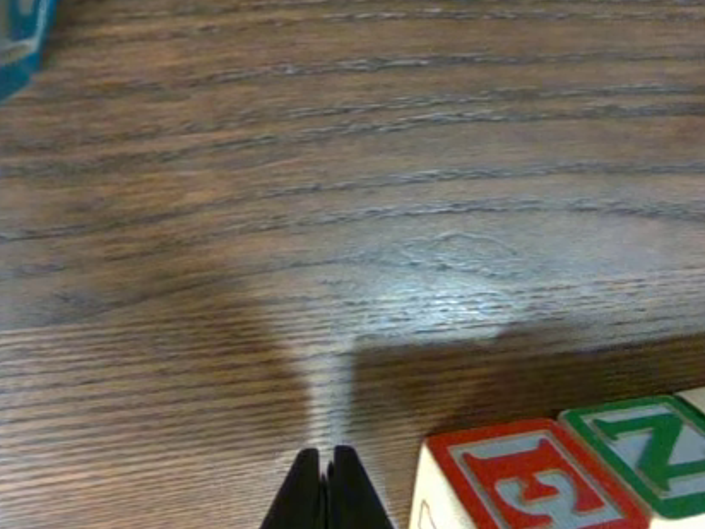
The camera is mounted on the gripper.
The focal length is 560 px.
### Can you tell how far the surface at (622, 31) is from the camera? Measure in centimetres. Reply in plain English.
The range from the camera to the surface at (622, 31) is 8.6 centimeters.

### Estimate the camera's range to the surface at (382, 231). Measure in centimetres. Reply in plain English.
The surface at (382, 231) lies at roughly 8.8 centimeters from the camera.

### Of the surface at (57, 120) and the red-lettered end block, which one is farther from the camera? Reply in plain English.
Out of the red-lettered end block and the surface at (57, 120), the one further from the camera is the red-lettered end block.

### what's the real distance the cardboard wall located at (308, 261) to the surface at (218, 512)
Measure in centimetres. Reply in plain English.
No cardboard wall in view, so I can't say.

